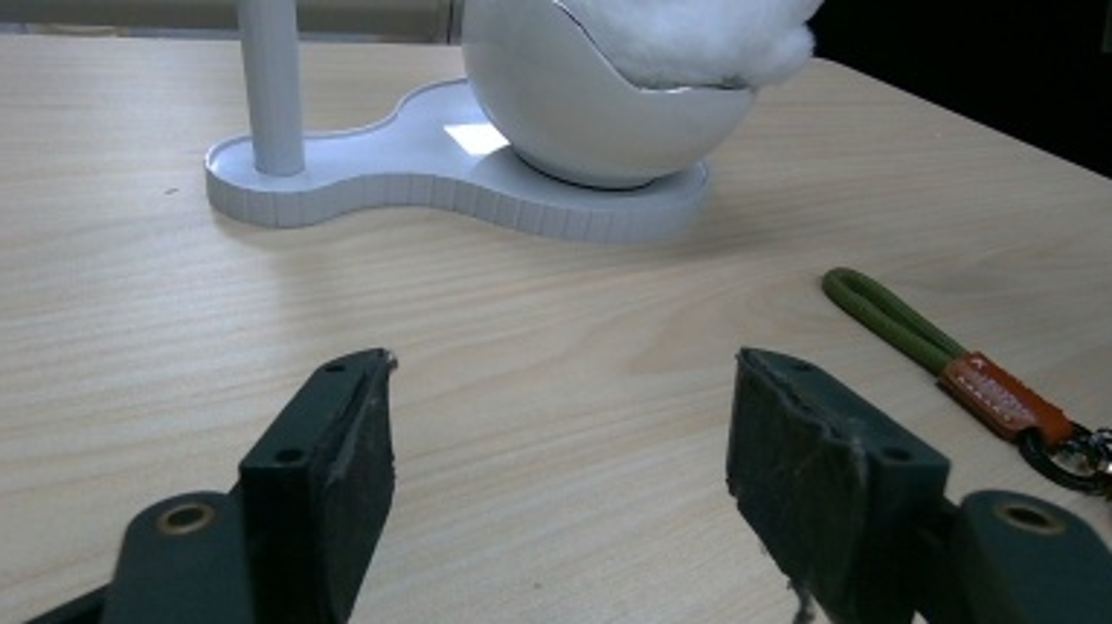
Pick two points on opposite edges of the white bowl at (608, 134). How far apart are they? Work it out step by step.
Physical size ≈ 11.1 cm
Edge pixels: (464, 46), (701, 156)
Apparent size = √((701 - 464)² + (156 - 46)²) = 261 px
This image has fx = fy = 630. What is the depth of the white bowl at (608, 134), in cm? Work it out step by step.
Distance = focal length · physical size / apparent size = 630 · 11.1 / 261 = 26.8 cm
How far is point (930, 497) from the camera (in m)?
0.067
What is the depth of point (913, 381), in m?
0.240
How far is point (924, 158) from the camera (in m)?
0.452
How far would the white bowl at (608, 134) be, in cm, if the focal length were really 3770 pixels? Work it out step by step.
Distance = focal length · physical size / apparent size = 3770 · 11.1 / 261 = 160.3 cm
